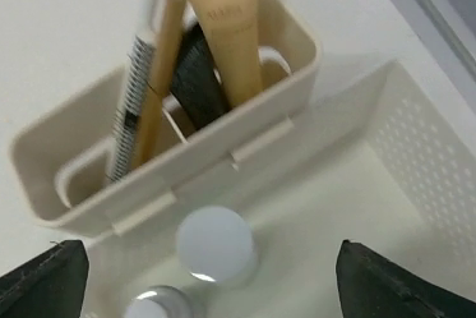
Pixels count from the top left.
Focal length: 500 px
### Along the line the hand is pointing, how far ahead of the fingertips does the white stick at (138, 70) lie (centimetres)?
7.1

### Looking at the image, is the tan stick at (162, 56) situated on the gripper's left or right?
left

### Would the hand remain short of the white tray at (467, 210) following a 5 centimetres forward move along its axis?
Yes.

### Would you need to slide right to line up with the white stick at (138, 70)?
No.

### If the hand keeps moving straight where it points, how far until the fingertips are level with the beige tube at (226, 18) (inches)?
3.3

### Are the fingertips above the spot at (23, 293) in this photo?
Yes.

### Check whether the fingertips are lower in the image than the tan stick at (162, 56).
Yes.

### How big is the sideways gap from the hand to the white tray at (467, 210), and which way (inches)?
4.9 to the right

